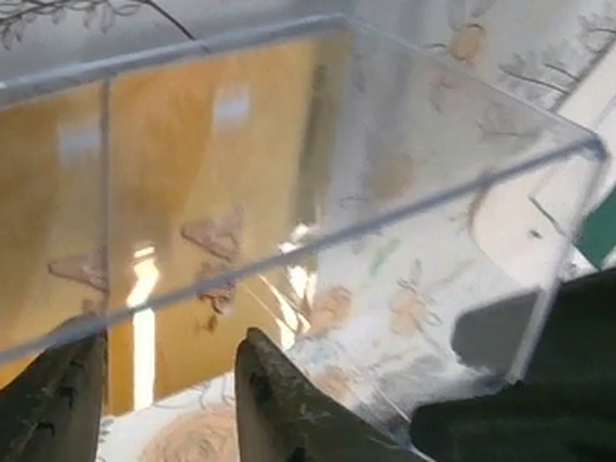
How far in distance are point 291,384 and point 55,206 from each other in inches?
2.46

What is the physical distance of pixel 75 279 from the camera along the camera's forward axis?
155 mm

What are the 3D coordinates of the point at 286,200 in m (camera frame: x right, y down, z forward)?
(-0.006, -0.007, 0.183)

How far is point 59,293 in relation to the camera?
155 mm

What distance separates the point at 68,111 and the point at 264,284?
0.076 metres

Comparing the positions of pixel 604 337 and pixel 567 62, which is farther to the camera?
pixel 567 62

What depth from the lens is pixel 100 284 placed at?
160 mm

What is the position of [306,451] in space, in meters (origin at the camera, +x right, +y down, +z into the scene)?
(-0.001, 0.024, 0.087)

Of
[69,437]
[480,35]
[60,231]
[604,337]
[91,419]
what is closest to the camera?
[69,437]

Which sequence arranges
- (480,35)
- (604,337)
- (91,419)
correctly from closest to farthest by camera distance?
(91,419)
(604,337)
(480,35)

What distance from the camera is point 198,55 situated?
149mm

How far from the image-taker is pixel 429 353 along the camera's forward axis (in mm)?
274

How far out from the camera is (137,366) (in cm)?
18.3

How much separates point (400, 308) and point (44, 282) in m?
0.126

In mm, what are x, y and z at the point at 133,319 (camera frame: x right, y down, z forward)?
(-40, 20, 173)

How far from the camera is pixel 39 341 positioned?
154 millimetres

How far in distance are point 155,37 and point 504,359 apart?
0.358 ft

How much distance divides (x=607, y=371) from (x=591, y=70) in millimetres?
94

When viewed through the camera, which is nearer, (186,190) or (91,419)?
(91,419)

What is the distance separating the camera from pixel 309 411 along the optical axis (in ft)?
0.329

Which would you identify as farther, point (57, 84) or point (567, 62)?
point (567, 62)

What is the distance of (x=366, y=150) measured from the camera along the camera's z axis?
0.631 ft

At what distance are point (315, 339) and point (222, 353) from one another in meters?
0.036
